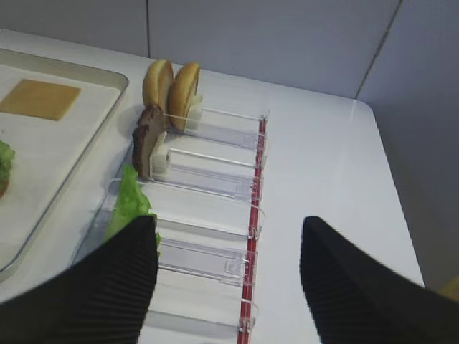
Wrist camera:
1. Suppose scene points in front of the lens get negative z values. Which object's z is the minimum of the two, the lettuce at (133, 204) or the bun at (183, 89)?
the bun
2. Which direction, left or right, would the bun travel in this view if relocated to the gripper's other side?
right
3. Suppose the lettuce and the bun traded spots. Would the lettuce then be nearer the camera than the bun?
no
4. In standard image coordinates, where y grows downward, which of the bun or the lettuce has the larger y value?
the lettuce
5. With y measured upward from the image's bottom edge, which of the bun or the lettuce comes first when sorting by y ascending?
the lettuce
